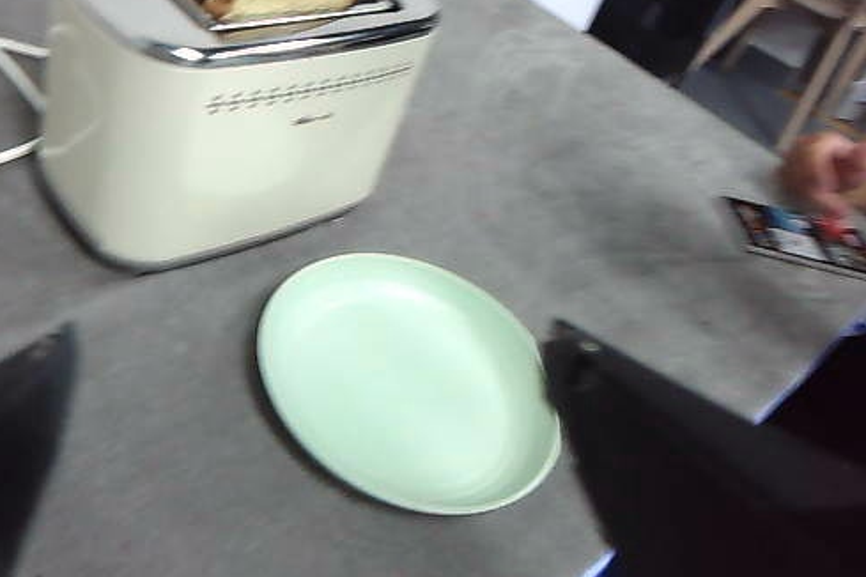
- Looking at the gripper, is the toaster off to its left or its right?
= left
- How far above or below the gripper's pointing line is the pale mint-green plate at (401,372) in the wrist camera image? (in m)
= 0.226 down
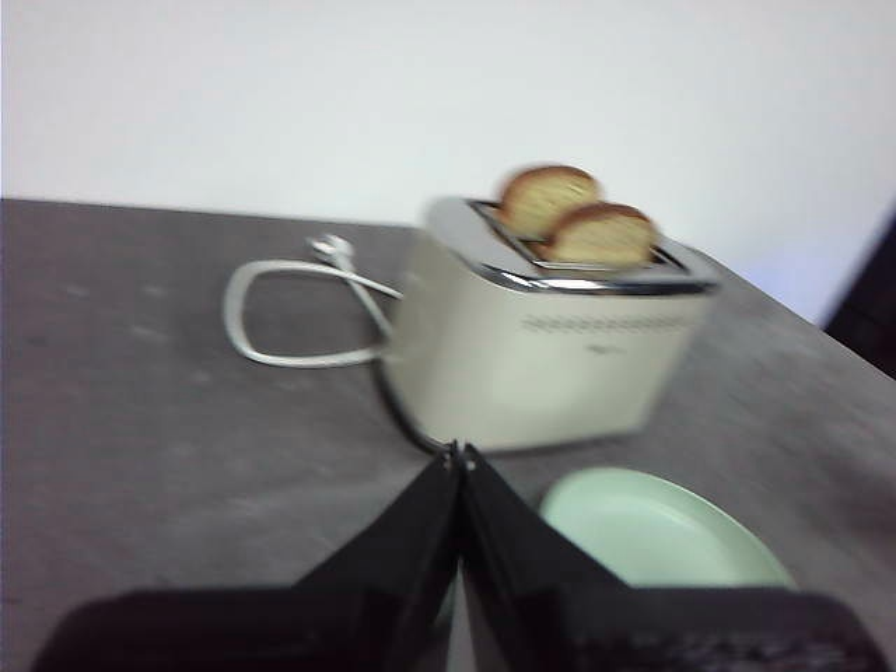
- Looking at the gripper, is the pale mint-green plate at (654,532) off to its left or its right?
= right
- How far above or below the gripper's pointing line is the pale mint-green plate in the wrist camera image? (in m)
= 0.253 down
